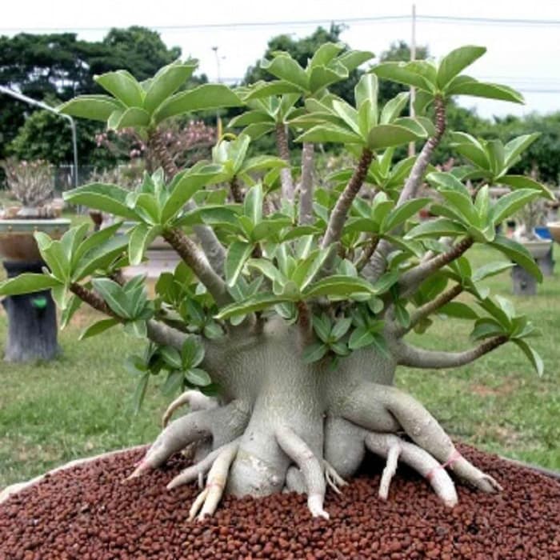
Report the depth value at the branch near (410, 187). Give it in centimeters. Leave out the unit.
193.1
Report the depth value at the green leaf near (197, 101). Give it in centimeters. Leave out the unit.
175.8
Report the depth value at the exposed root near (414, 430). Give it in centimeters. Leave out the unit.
196.6
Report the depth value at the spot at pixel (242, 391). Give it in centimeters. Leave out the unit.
198.4
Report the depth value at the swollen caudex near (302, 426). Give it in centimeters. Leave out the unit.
193.9
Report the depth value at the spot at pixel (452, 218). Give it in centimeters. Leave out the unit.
181.2
